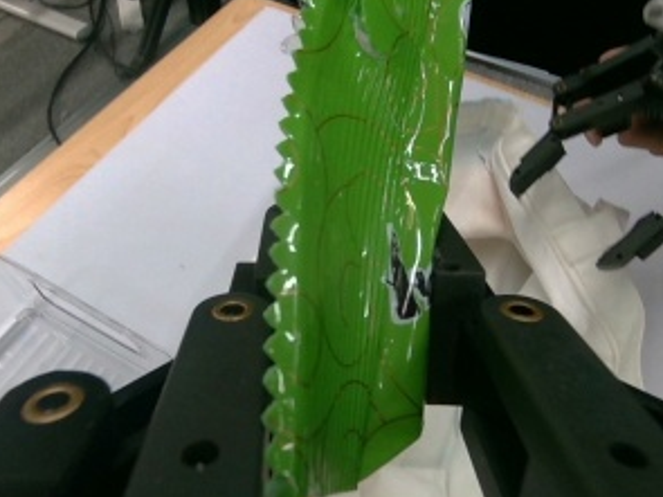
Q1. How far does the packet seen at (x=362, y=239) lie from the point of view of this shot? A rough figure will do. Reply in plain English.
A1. Estimated at 7cm.

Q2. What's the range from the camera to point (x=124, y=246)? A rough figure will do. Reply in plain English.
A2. It's about 39cm away.

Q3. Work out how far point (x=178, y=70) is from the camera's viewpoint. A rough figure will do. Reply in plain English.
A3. About 53cm.

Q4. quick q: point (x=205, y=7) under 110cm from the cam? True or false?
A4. False

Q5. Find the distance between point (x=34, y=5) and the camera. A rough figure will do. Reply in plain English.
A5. Point (x=34, y=5) sits about 158cm away.

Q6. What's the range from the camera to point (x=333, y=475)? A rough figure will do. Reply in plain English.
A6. Close to 7cm.

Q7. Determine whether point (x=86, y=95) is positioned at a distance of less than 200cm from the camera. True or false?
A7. True

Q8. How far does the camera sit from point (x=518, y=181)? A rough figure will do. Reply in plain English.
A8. It's about 30cm away.

